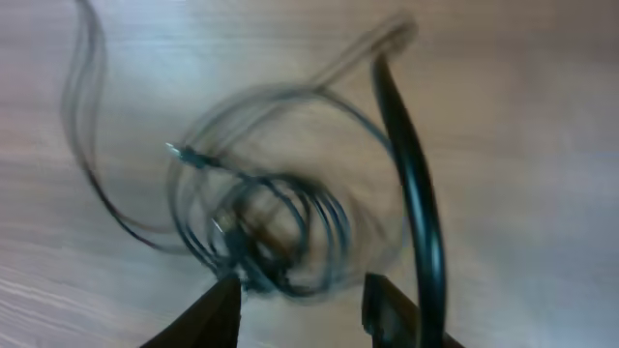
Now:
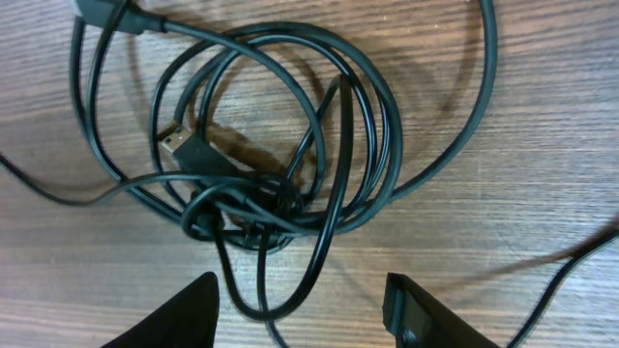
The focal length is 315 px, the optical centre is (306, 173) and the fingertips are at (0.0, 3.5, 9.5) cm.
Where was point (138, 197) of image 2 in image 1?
[189, 245]
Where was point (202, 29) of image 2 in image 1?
[244, 175]
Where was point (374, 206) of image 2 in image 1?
[329, 287]
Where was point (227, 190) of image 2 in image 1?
[246, 258]
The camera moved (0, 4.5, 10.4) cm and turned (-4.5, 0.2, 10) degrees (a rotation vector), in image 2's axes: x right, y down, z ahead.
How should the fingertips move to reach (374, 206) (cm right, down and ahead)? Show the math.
Same point in image 1: (329, 287)
Lens distortion: small
Corrected for the turn = (329, 287) rotated by (4.5, -0.2, -10) degrees = (344, 254)
Shift in y = 254 - 206 = 48 px
Pixels from centre = 254 - 173 = 81 px
Depth = (focal length × move down - pixels from centre × move ahead) / shift = (315 × 4.5 - 81 × 10.4) / 48 = (1417.5 - 842.4) / 48 = 575.1 / 48 = 12.0 cm
Right of the camera = (x - centre x) × depth / focal length = (374 - 306) × 12.0 / 315 = 2.6 cm
Down from the camera = (y - centre y) × depth / focal length = (206 - 173) × 12.0 / 315 = 1.3 cm
Offset = (right, down, depth) - fingertips = (2.6, 1.3, 12.0) - (0.0, 3.5, 9.5) = (2.6, -2.2, 2.5) cm
Would the fingertips close on that exact spot? no
